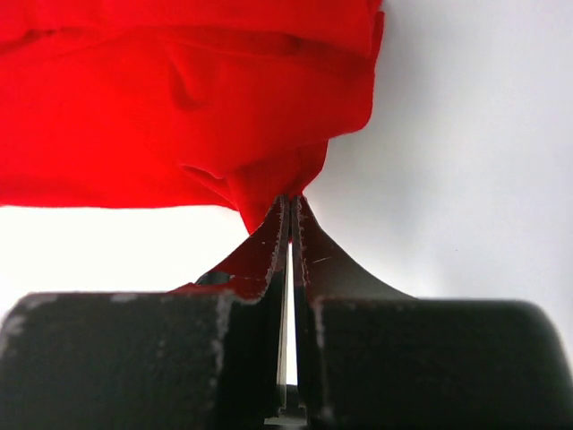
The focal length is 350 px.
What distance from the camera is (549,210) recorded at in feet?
0.489

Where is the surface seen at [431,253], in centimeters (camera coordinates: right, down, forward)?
(6.9, 1.9, 17.5)

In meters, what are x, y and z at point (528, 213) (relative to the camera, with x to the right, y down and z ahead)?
(0.104, 0.000, 0.152)

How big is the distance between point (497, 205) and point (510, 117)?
0.126 ft

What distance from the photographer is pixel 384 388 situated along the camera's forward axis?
0.102 ft

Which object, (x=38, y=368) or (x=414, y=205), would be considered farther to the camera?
(x=414, y=205)

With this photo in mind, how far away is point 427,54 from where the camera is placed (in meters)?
0.149

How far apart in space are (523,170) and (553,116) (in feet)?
0.077

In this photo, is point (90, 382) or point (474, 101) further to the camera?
point (474, 101)

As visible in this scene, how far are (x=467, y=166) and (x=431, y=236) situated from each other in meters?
0.038

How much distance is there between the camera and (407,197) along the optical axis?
17.1 cm

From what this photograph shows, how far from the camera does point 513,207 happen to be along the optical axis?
154mm

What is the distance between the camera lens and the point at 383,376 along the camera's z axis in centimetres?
3.2

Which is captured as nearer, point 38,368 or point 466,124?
point 38,368

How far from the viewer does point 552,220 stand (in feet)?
0.491

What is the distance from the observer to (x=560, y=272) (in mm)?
155

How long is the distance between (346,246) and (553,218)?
0.096m

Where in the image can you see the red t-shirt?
[179,107]
